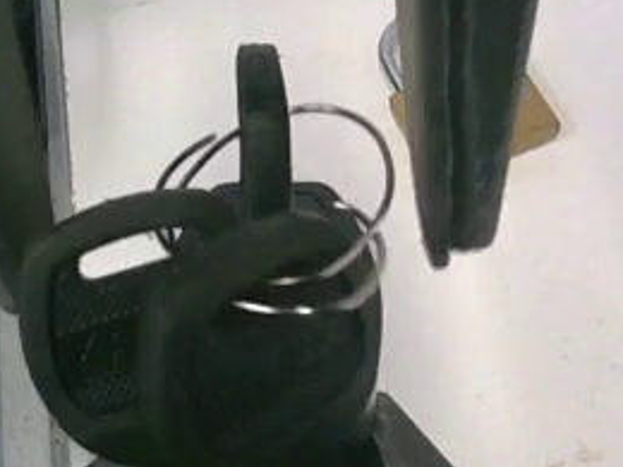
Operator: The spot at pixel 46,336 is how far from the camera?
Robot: roughly 9.5 centimeters
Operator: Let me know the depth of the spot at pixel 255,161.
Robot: roughly 10.5 centimeters
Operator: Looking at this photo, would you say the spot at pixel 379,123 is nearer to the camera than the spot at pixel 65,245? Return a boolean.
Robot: false
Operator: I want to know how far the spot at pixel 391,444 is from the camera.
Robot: roughly 11.5 centimeters
